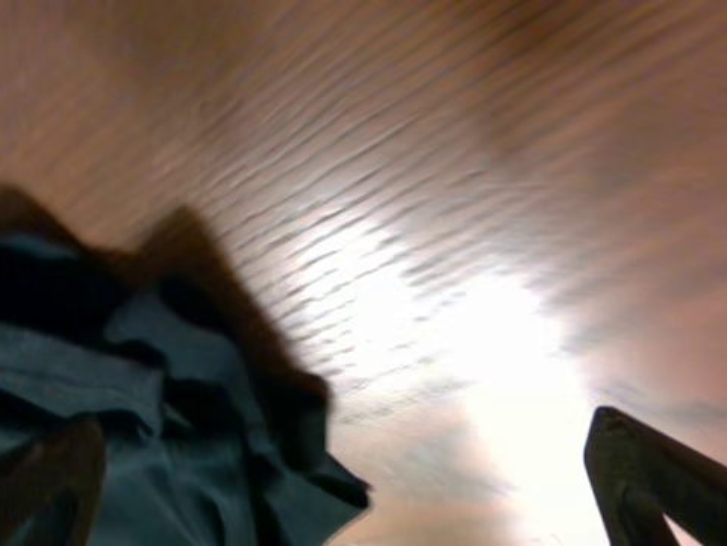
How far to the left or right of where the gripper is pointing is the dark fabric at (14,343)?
To line the gripper up with the dark fabric at (14,343), it needs to move 104mm to the left.
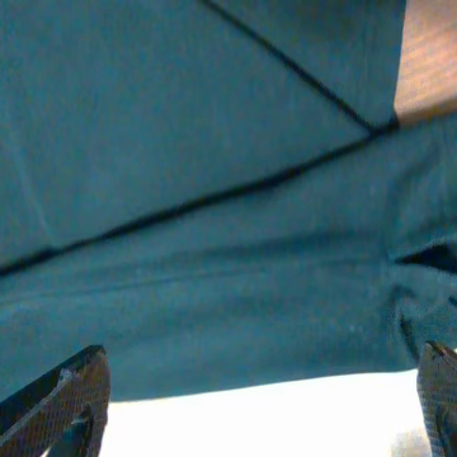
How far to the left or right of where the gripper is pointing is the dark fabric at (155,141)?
To line the gripper up with the dark fabric at (155,141), it needs to move 66mm to the left.
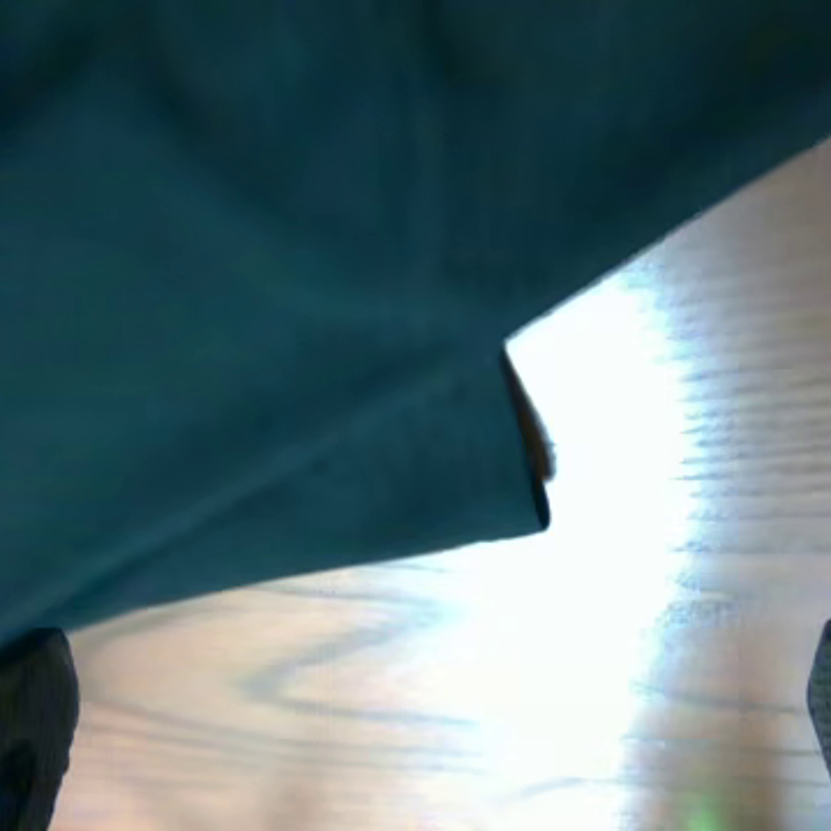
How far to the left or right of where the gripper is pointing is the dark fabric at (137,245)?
To line the gripper up with the dark fabric at (137,245), it needs to move 80mm to the left.
